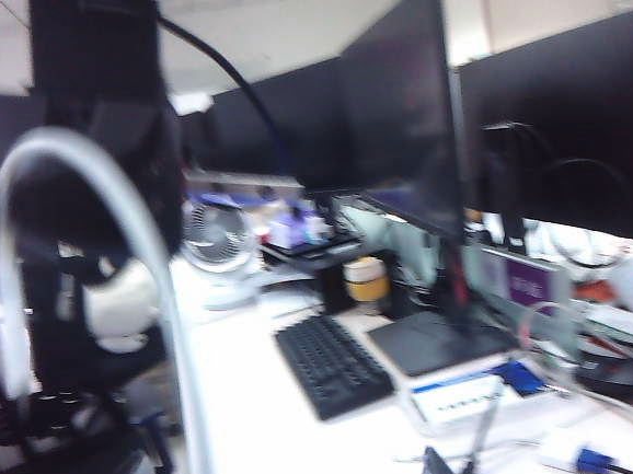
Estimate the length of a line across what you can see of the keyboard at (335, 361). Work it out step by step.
Actual size ≈ 12.8 cm
Endpoints: (300, 382), (361, 347)
Apparent size = √((361 - 300)² + (382 - 347)²) = 70 px
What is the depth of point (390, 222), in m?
1.275
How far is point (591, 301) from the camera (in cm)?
81.2
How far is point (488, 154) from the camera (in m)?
0.953
